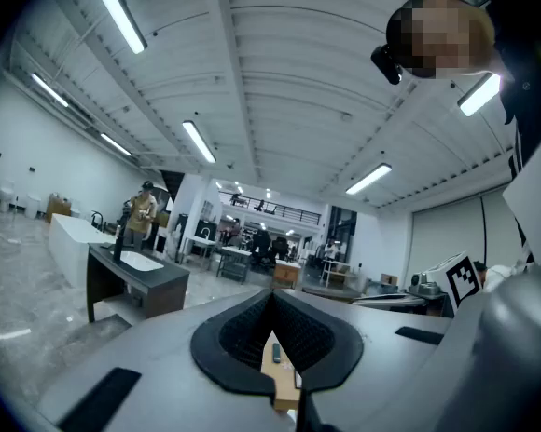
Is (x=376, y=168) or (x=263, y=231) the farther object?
(x=263, y=231)

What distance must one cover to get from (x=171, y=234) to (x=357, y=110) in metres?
4.42

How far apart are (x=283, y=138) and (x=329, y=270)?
3504 mm

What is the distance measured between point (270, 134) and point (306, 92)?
3.242 feet

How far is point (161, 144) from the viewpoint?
3013 millimetres

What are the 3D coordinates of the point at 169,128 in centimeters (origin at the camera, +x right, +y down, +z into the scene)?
(-217.0, -190.0, 239.6)

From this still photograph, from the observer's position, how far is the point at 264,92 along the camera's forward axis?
1.46m

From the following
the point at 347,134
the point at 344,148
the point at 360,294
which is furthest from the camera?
the point at 360,294

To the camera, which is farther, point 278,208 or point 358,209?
point 278,208

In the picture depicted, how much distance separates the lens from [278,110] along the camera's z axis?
1707mm

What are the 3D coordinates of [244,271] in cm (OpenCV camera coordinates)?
(-63.9, 138.8, 335.4)

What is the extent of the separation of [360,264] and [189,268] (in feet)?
15.90

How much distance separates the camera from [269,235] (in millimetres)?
4099

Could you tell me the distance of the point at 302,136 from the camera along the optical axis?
2102 millimetres

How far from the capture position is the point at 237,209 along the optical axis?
4.74 meters

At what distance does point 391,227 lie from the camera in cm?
306.3

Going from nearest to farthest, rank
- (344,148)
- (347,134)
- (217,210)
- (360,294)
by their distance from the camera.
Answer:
(347,134)
(344,148)
(360,294)
(217,210)

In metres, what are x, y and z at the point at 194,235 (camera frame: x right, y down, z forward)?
(-2.148, 0.534, 3.694)

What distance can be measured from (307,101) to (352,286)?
4973mm

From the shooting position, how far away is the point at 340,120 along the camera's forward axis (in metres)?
1.58

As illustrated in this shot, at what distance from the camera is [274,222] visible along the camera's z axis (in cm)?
474.3

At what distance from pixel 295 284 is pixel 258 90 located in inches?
148.91
